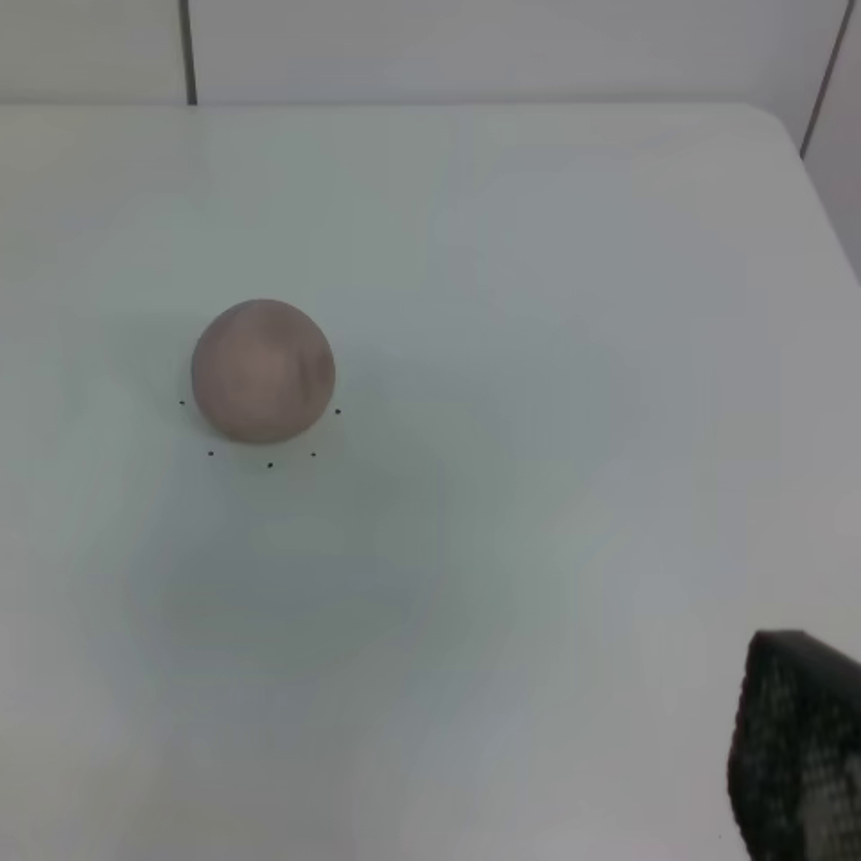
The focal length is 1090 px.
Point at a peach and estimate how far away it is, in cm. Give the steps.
Location: (264, 370)
Edge pixels: (263, 300), (263, 443)
Size in pixels = 443 - 300 = 143 px
Actual size: about 6.5 cm
Depth = focal length * actual size / size in pixels = 1090 * 6.5 / 143 = 49.5 cm
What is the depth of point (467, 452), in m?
0.502
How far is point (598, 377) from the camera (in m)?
0.537
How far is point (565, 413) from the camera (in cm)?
52.0
